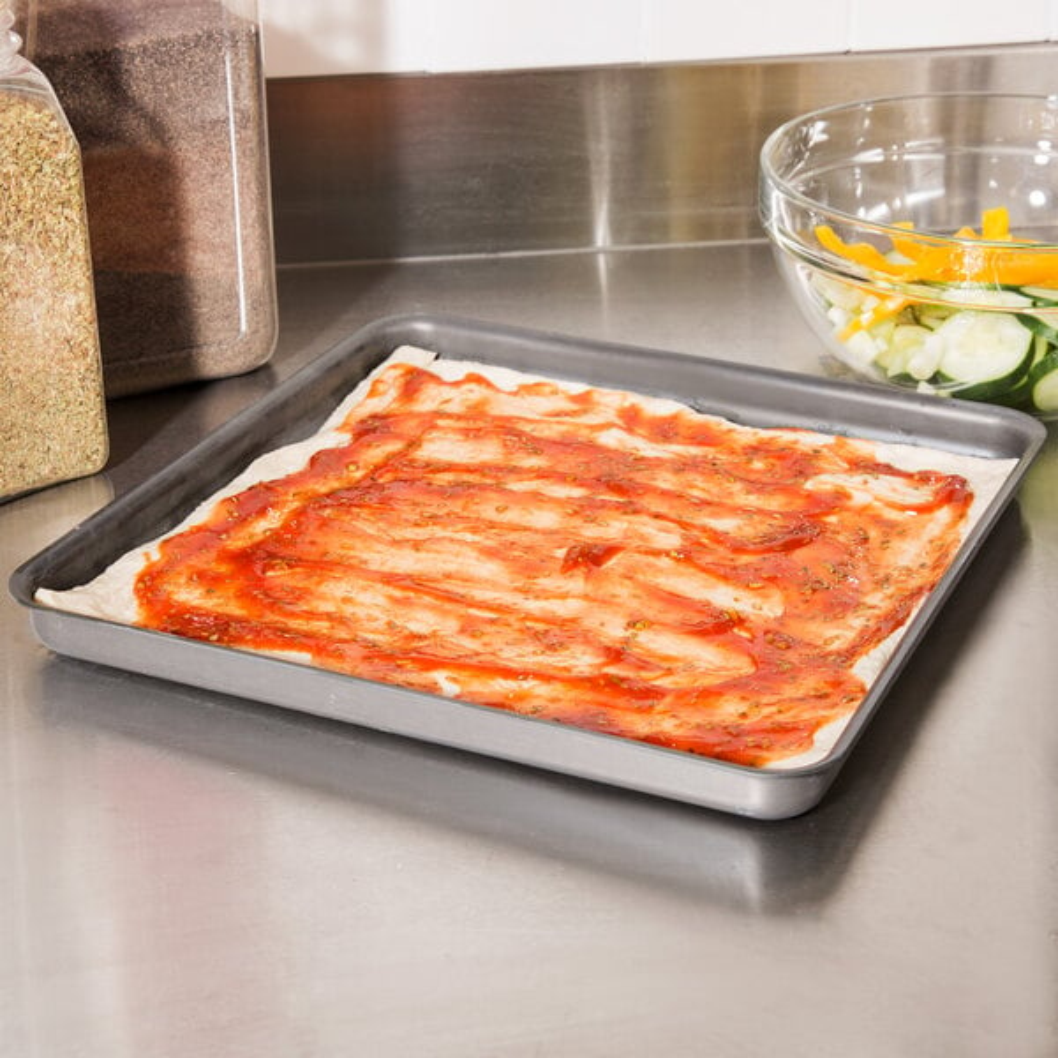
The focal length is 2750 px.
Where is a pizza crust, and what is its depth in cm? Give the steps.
Pixel: (290, 459)
Opposite edges: (36, 593), (995, 494)
Size in pixels = sqrt((995 - 36)**2 + (593 - 494)**2) = 964 px
Physical size ~ 44.0 cm
Depth = focal length * physical size / size in pixels = 2750 * 44.0 / 964 = 125.5 cm
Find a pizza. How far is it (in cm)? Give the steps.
Pixel: (566, 559)
Opposite edges: (37, 595), (940, 573)
Size in pixels = sqrt((940 - 37)**2 + (595 - 573)**2) = 903 px
Physical size ~ 39.3 cm
Depth = focal length * physical size / size in pixels = 2750 * 39.3 / 903 = 119.7 cm
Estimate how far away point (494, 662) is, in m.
1.121
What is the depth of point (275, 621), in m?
1.153
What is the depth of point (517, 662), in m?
1.122
